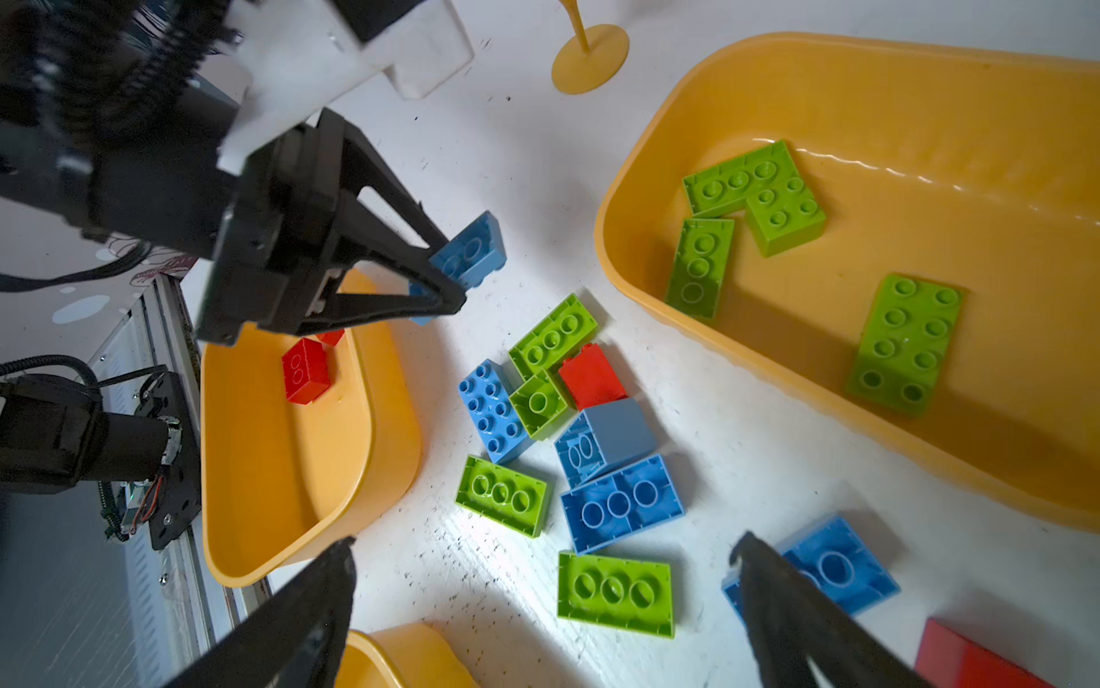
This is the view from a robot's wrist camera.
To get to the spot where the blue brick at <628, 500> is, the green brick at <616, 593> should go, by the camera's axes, 0.6 centimetres to the right, 4.9 centimetres up and 0.2 centimetres back.
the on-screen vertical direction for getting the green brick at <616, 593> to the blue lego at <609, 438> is up
